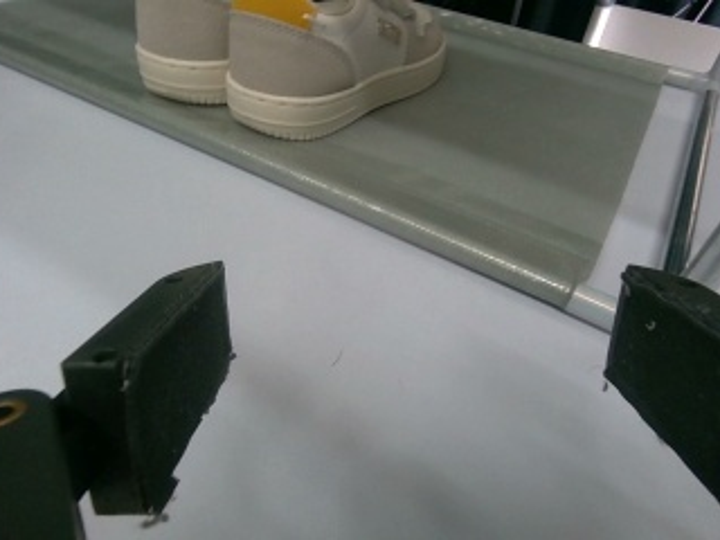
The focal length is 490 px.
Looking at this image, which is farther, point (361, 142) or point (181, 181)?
point (361, 142)

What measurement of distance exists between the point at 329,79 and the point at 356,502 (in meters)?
0.180

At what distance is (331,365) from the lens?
147mm

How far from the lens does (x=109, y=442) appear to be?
0.209 ft

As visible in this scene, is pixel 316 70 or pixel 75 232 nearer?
pixel 75 232

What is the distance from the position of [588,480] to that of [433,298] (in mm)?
72

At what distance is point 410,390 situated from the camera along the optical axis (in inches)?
5.62

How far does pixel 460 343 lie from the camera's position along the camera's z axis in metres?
0.157

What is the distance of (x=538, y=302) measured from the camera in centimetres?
17.2

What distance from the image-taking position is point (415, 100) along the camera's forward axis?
28.3 cm

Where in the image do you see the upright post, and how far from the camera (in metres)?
(698, 169), 0.235 metres

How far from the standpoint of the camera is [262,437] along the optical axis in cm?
12.9

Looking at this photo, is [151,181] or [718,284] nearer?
[718,284]

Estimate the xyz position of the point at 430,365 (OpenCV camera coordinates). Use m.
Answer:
(0.022, 0.029, 0.149)

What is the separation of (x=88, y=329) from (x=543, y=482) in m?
0.137

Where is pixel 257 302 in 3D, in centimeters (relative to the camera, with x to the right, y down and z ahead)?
(-3.4, 1.1, 16.3)

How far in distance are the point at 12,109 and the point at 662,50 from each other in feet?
4.472

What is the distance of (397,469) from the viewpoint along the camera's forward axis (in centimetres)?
12.5
